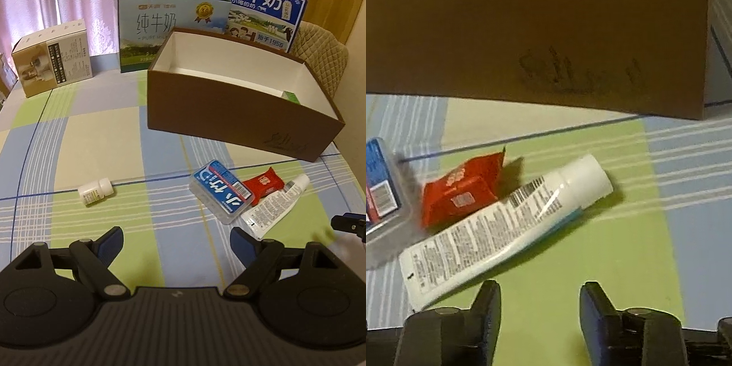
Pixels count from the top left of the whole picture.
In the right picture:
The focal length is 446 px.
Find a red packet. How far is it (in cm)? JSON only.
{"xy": [463, 191], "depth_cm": 26.7}
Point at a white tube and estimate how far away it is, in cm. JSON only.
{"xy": [503, 229], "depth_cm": 25.9}
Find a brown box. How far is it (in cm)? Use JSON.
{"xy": [515, 30], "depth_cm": 26.9}
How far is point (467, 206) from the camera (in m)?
0.274
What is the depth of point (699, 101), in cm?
27.1
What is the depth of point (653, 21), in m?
0.229
